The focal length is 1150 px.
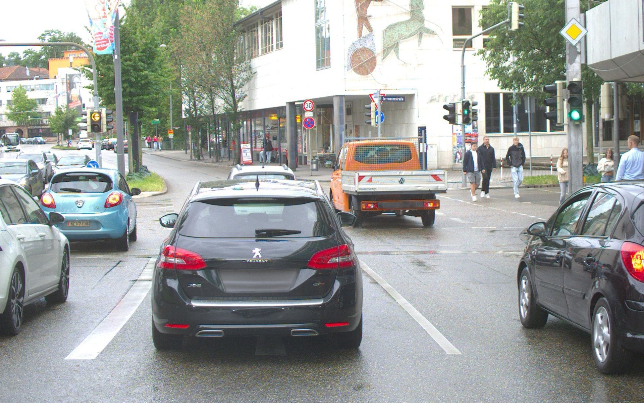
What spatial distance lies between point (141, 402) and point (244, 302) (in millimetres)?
1424

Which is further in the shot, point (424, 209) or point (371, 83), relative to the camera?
point (371, 83)

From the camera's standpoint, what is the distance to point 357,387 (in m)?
8.34

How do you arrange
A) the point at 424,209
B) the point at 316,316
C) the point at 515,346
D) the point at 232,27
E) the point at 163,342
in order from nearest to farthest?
the point at 316,316, the point at 163,342, the point at 515,346, the point at 424,209, the point at 232,27

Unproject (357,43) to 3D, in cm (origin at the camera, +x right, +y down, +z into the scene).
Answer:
(177, -726, 5476)

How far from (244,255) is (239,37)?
226ft

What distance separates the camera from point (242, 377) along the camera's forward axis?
878cm

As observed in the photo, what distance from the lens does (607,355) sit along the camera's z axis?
864cm

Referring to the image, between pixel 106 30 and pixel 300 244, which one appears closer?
pixel 300 244

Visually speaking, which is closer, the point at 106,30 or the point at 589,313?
the point at 589,313

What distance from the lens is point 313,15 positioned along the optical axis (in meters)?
60.3

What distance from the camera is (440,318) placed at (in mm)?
12024

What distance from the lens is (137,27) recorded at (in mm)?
47492

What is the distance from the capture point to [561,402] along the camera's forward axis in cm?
774

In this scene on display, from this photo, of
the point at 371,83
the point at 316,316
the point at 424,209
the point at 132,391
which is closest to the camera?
the point at 132,391

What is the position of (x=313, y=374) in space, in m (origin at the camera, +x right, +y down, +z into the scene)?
(-0.05, 1.34, 8.78)

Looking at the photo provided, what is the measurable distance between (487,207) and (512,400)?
24.1 m

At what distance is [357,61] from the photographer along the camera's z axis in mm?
54749

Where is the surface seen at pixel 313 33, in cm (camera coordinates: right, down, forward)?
(-33, -854, 6042)

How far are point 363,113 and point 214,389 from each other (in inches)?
2287

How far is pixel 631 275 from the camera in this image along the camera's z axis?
8383 millimetres

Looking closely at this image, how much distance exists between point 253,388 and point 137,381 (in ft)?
2.87

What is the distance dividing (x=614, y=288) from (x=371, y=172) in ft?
52.8
